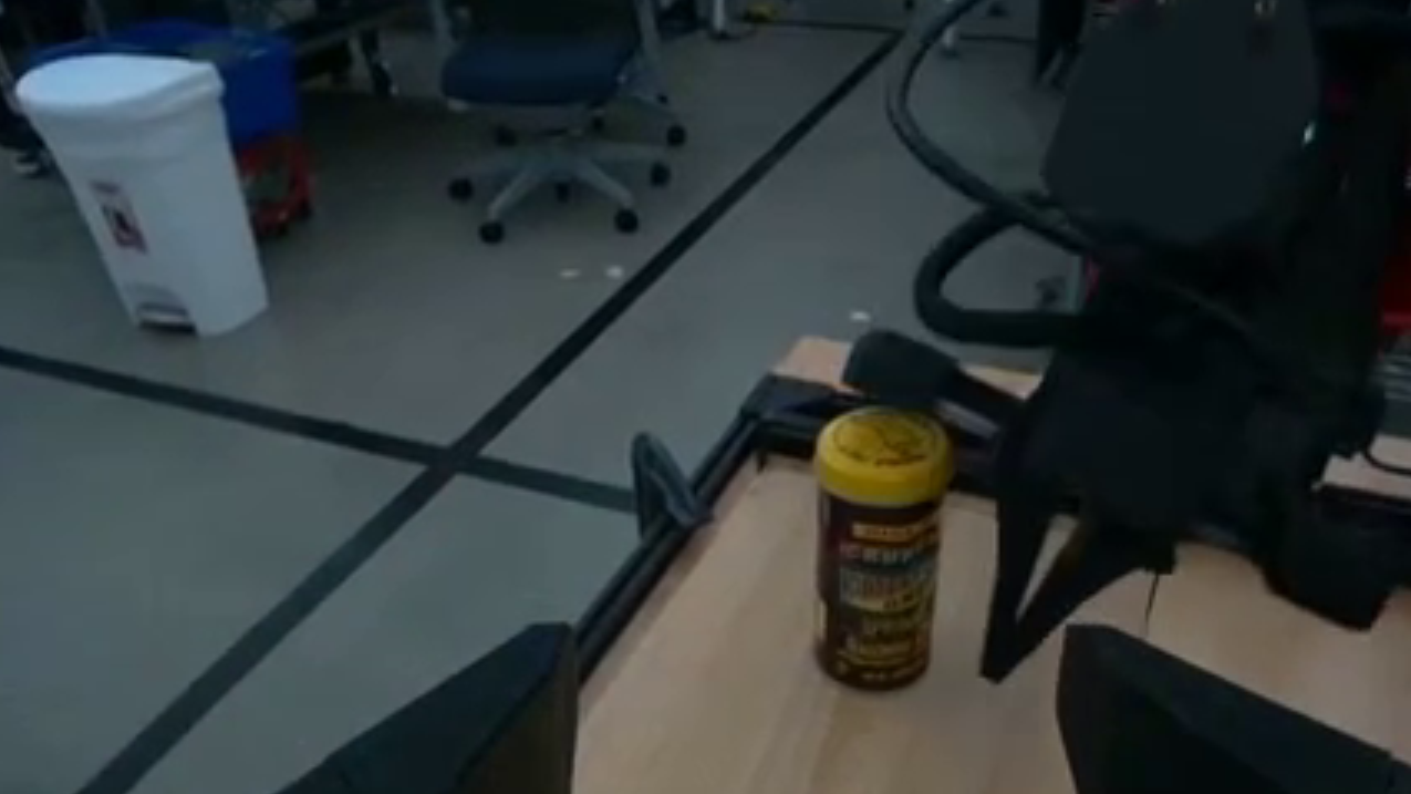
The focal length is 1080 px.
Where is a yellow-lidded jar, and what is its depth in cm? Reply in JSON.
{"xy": [884, 549], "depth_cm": 40.0}
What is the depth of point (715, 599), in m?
0.48
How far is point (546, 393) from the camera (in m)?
2.45
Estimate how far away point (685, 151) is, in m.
3.67
